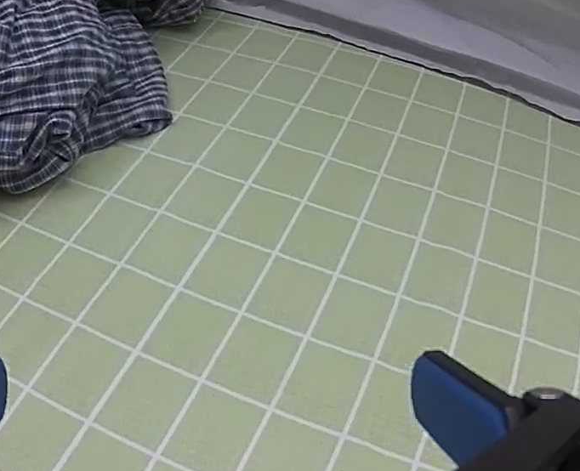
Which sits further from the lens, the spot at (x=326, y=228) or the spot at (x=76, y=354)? I'd go with the spot at (x=326, y=228).
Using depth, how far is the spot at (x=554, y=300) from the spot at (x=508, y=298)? It's about 32 millimetres.
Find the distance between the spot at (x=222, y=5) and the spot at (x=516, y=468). 554 millimetres or so.
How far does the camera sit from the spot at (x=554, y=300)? 379 millimetres or so.
